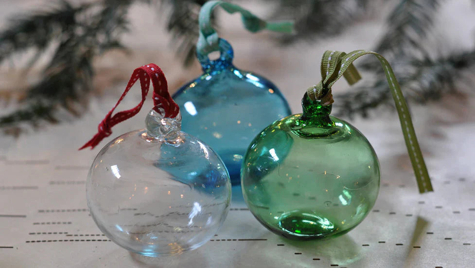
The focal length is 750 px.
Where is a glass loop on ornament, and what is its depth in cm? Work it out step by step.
Position in the image: (219, 61)
Edge pixels: (201, 67), (232, 49)
Apparent span = √((232 - 201)² + (67 - 49)²) = 36 px
True span ≈ 2.1 cm
Distance from the camera = focal length · true span / apparent span = 750 · 2.1 / 36 = 43.8 cm
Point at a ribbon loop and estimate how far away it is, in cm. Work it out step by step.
Position in the image: (351, 75)
Edge pixels: (326, 51), (432, 189)
Apparent span = √((432 - 326)² + (189 - 51)²) = 174 px
True span ≈ 9.2 cm
Distance from the camera = focal length · true span / apparent span = 750 · 9.2 / 174 = 39.7 cm
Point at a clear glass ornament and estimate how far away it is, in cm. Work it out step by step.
Position in the image: (159, 190)
Edge pixels: (87, 178), (229, 200)
Apparent span = √((229 - 87)² + (200 - 178)²) = 144 px
True span ≈ 6.9 cm
Distance from the camera = focal length · true span / apparent span = 750 · 6.9 / 144 = 35.9 cm
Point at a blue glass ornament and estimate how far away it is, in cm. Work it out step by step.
Position in the image: (228, 107)
Edge pixels: (219, 40), (238, 183)
Apparent span = √((238 - 219)² + (183 - 40)²) = 144 px
True span ≈ 8.4 cm
Distance from the camera = focal length · true span / apparent span = 750 · 8.4 / 144 = 43.8 cm
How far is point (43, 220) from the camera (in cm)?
42.9
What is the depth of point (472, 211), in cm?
43.5
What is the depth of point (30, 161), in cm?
51.4
